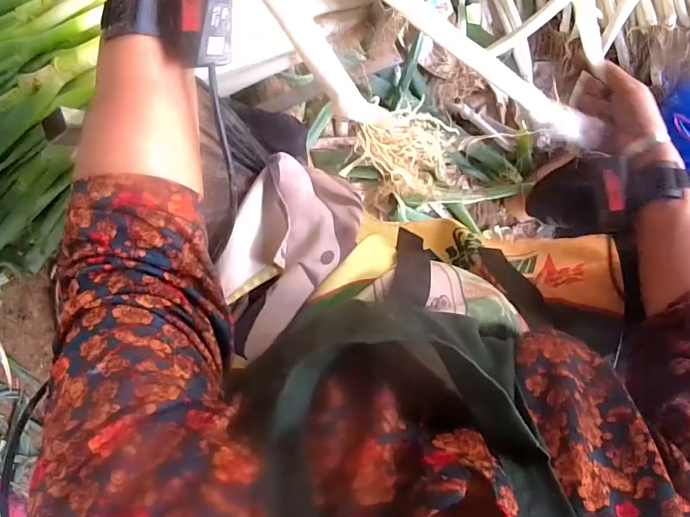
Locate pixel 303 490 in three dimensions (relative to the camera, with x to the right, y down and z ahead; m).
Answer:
(-0.019, 0.105, 0.181)

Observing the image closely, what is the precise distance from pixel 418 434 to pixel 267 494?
0.085 metres

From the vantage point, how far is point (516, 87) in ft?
1.135

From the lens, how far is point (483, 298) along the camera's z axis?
0.370m

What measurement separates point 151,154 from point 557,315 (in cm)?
37.3

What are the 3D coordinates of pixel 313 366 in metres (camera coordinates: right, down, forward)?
(-0.016, 0.055, 0.222)

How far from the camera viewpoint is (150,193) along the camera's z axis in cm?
24.8

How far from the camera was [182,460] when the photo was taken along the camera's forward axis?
164 millimetres

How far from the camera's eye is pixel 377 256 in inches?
15.57

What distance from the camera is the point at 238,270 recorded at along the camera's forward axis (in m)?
0.341

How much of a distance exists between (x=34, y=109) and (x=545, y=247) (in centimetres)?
59.5

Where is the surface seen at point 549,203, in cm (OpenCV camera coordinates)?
(32.7, -8.6, 65.9)

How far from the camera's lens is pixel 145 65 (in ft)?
0.772

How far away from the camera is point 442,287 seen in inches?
15.20

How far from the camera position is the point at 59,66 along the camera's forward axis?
13.85 inches
